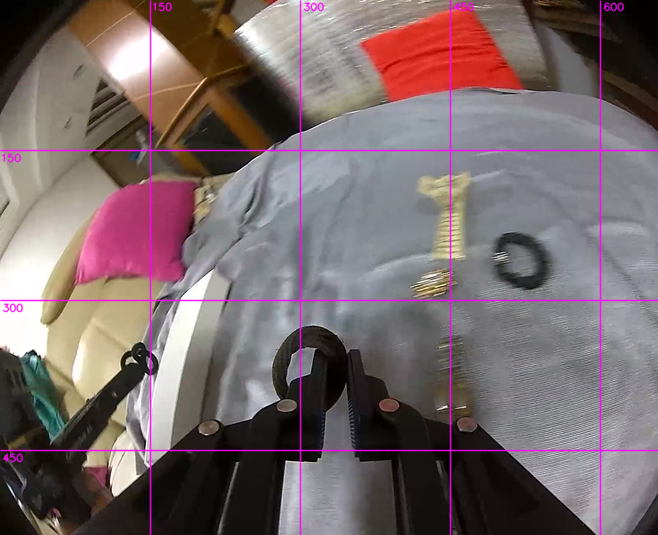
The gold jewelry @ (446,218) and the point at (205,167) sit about one hundred six centimetres from each other.
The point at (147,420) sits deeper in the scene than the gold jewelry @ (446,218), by sixteen centimetres.
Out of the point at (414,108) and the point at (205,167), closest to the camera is the point at (414,108).
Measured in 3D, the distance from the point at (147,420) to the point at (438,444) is sixty centimetres.
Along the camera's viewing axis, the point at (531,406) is eleven centimetres out.
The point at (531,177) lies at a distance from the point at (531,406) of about twenty-five centimetres.
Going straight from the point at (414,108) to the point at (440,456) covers sixty-four centimetres.
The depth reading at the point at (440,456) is six centimetres.
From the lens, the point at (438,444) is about seven centimetres away.
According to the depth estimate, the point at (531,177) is twenty centimetres from the camera.
